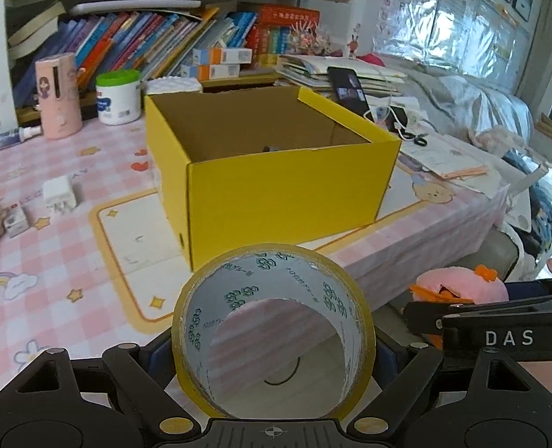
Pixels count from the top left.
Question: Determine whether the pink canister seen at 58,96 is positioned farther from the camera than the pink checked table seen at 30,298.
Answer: Yes.

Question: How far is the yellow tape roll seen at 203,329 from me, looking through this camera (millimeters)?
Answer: The camera is 136 mm from the yellow tape roll seen at 203,329.

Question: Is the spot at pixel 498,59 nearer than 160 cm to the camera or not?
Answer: No.

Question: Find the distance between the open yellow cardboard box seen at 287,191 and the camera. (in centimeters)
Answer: It's about 30.2 cm away.

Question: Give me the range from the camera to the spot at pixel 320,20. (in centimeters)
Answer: Depth: 92.1 cm.

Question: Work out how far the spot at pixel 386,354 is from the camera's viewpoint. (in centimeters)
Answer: The camera is 10.4 cm from the spot at pixel 386,354.

